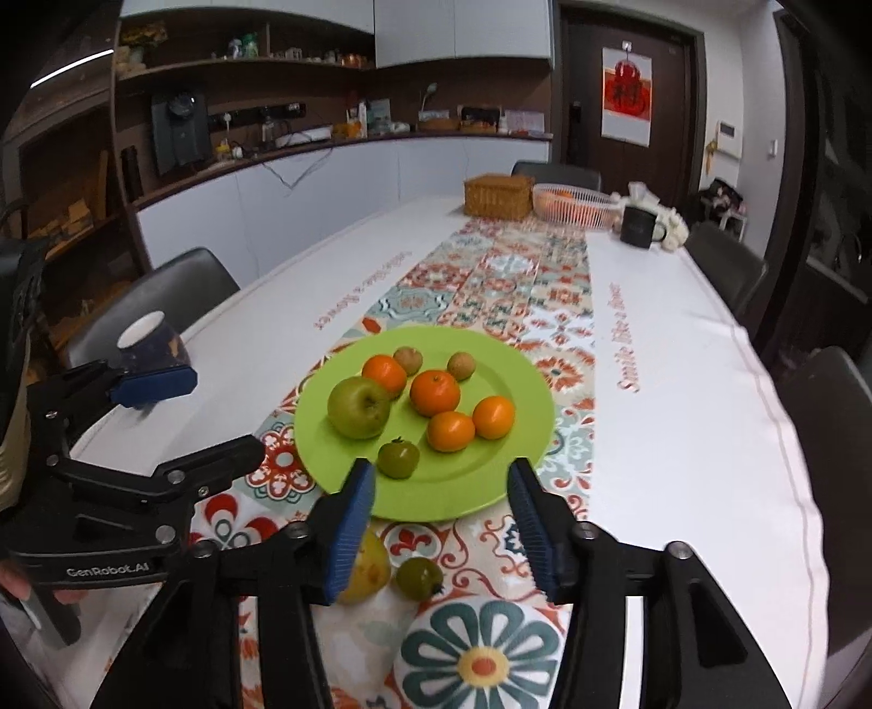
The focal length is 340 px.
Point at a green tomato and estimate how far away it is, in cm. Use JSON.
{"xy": [399, 457], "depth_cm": 22.6}
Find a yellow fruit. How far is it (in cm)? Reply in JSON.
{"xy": [369, 566], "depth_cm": 15.4}
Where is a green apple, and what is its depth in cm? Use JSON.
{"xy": [358, 407], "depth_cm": 23.9}
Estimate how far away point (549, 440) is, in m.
0.238
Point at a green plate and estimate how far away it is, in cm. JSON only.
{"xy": [522, 392], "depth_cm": 28.5}
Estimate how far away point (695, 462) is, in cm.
23.2
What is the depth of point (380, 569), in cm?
15.8
